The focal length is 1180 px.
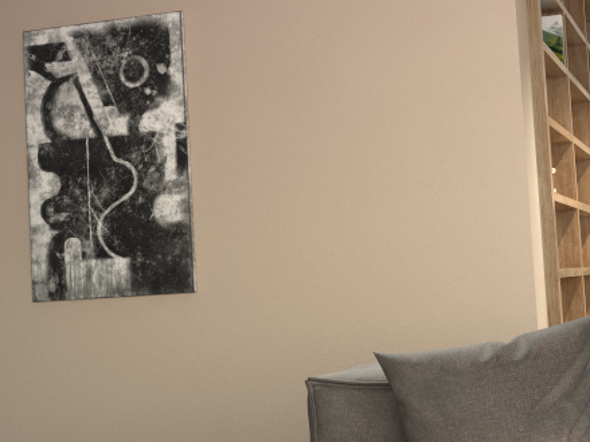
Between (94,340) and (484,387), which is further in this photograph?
(94,340)

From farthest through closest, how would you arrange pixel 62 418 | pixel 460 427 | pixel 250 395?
1. pixel 62 418
2. pixel 250 395
3. pixel 460 427

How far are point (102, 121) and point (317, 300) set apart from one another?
121 centimetres

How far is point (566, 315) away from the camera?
5.56m

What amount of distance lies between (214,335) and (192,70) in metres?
1.09

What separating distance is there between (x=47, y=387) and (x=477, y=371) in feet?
11.5

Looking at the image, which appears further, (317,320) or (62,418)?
(62,418)

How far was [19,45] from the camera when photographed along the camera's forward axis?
5.25m

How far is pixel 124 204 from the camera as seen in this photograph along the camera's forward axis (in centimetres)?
500

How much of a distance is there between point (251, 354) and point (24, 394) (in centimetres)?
106

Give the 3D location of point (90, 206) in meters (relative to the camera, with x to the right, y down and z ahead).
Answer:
(-0.85, -0.06, 5.06)

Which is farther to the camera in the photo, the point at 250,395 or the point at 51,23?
the point at 51,23

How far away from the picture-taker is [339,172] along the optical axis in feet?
15.4

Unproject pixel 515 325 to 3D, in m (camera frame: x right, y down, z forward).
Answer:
(0.83, 0.40, 4.42)

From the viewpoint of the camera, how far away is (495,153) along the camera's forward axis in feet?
14.7

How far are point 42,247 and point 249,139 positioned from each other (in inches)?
40.6

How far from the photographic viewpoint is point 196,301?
16.1ft

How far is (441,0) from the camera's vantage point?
4.56m

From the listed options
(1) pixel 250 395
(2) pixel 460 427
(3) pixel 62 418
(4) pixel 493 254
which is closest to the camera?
(2) pixel 460 427

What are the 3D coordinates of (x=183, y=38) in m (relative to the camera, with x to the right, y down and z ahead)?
(-0.46, -0.76, 4.94)

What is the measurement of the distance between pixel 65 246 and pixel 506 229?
1.88 m

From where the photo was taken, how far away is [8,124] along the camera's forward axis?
525 cm

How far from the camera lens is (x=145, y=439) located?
4965 mm
